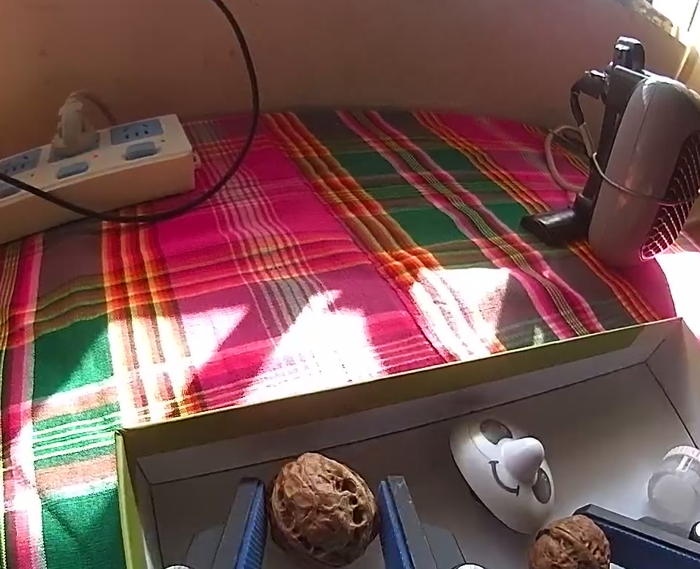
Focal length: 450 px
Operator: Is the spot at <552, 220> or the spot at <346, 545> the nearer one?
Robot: the spot at <346, 545>
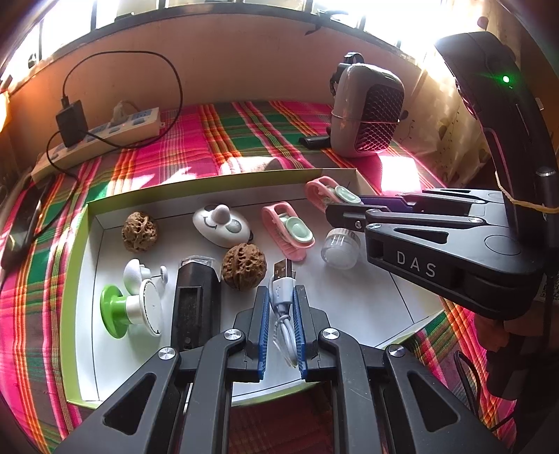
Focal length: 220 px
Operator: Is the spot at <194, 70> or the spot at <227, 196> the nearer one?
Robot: the spot at <227, 196>
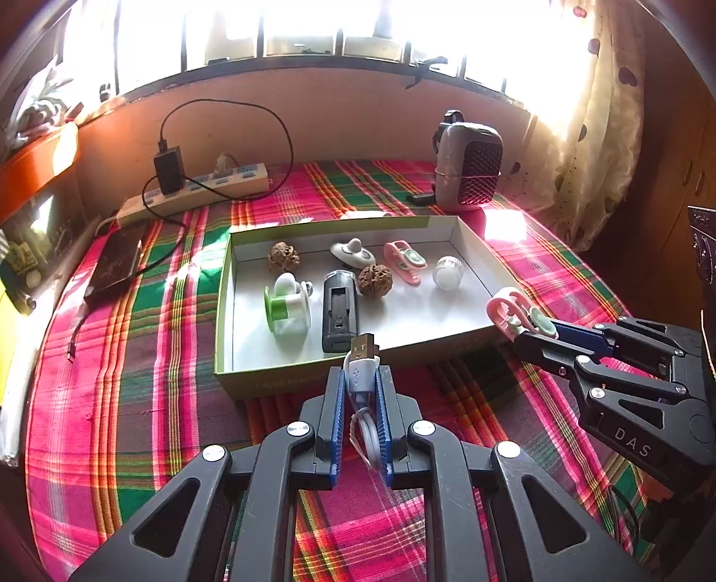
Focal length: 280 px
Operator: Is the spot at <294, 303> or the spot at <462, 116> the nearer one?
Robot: the spot at <294, 303>
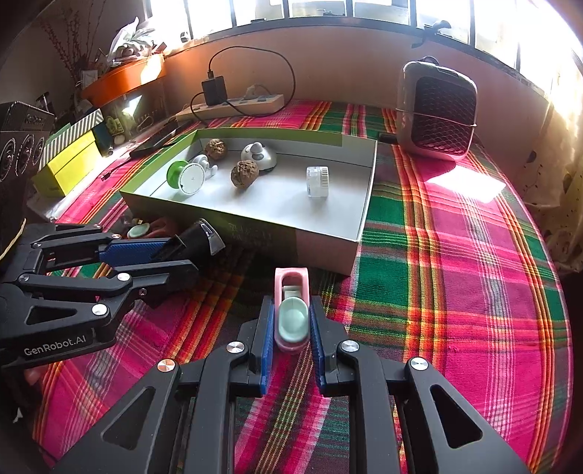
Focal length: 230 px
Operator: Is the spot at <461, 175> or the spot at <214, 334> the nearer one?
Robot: the spot at <214, 334>
